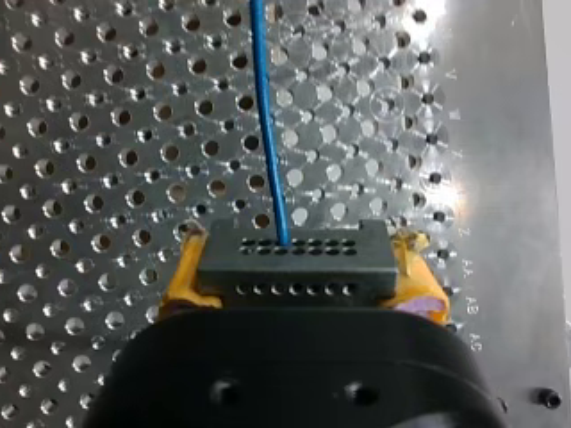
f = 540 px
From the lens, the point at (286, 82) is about 27.8 cm away.
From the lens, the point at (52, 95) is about 26.9 cm away.
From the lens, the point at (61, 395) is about 28.8 cm away.
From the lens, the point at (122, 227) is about 27.9 cm away.
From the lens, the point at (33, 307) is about 27.9 cm away.
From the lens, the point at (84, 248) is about 27.8 cm away.
